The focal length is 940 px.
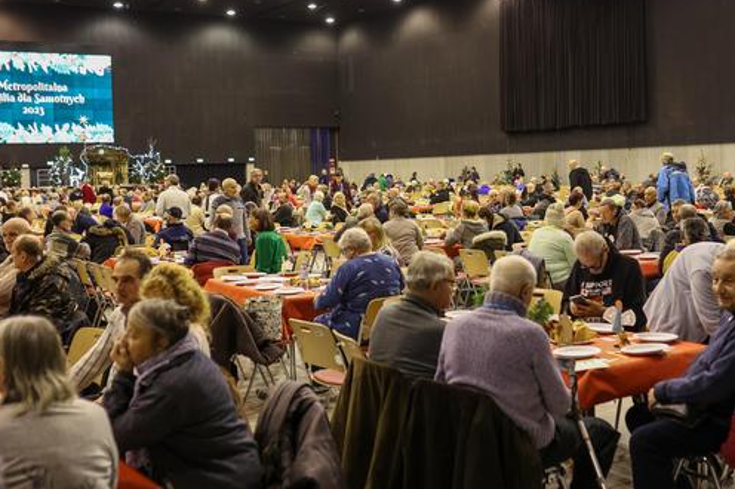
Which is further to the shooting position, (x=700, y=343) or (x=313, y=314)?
(x=313, y=314)

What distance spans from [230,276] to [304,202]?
10.8 metres

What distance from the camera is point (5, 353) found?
8.05 feet

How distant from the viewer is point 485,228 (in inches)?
382

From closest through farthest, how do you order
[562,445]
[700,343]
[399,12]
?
[562,445] < [700,343] < [399,12]

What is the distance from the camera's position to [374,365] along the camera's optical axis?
3677mm

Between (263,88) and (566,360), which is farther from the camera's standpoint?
(263,88)

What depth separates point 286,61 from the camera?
31.1m

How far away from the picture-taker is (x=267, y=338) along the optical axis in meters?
5.87

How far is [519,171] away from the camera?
23.5m

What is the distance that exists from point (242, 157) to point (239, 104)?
172cm

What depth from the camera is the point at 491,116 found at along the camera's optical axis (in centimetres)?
2654

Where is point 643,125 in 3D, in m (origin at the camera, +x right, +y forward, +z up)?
(6.62, 22.15, 2.86)

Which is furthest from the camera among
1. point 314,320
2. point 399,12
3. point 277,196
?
point 399,12

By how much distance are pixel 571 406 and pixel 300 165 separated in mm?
28827

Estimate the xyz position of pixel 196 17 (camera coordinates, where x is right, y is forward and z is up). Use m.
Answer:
(-5.39, 29.58, 7.17)

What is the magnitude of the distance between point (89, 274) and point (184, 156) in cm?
2024

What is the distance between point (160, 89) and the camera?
2888cm

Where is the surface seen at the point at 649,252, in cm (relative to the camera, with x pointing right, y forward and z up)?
(280, 921, -8)

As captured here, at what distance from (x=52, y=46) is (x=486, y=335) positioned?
25.5 metres

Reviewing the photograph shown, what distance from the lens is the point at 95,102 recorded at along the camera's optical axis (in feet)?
89.6

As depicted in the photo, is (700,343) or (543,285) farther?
(543,285)

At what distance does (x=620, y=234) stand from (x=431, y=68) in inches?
797
